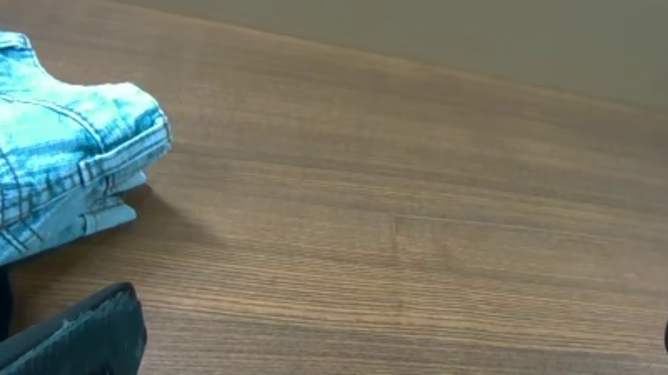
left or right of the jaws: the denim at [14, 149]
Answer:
left
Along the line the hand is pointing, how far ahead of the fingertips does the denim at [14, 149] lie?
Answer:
135 mm.
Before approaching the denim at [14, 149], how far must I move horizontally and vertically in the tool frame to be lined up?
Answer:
Left: 174 mm and down: 43 mm.
